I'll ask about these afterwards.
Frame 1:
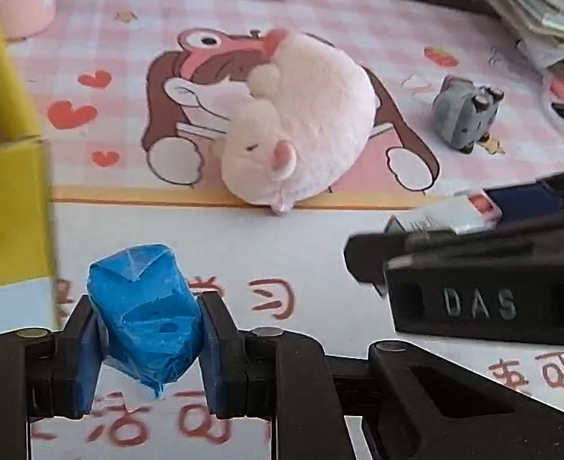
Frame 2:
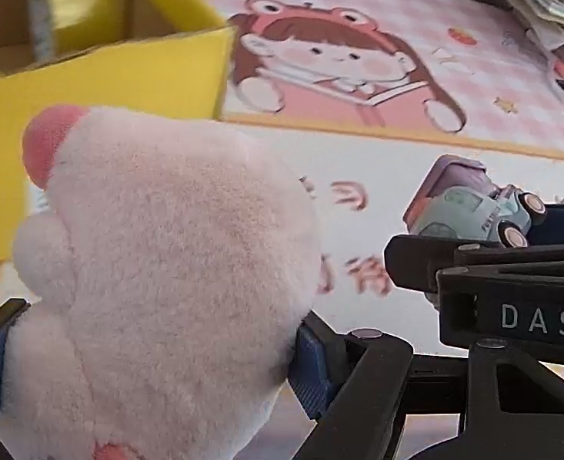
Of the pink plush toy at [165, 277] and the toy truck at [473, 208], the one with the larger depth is the toy truck.
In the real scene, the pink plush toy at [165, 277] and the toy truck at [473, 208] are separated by 131 millimeters, point to point.
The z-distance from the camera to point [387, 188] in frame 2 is 377 millimeters.
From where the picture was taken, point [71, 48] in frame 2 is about 323 millimeters away.
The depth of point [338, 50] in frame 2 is 501 millimeters.
